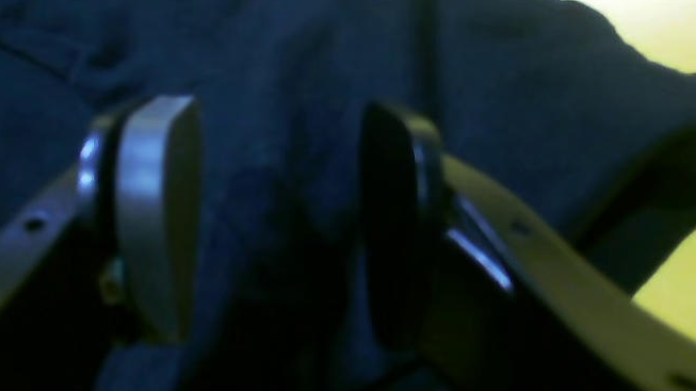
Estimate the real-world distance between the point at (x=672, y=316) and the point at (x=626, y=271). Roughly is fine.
19 millimetres
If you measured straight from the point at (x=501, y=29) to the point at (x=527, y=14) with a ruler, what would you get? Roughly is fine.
8 millimetres
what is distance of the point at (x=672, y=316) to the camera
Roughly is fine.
151 millimetres
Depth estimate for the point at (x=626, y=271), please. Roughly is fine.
144 millimetres
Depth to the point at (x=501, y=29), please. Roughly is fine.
152 millimetres
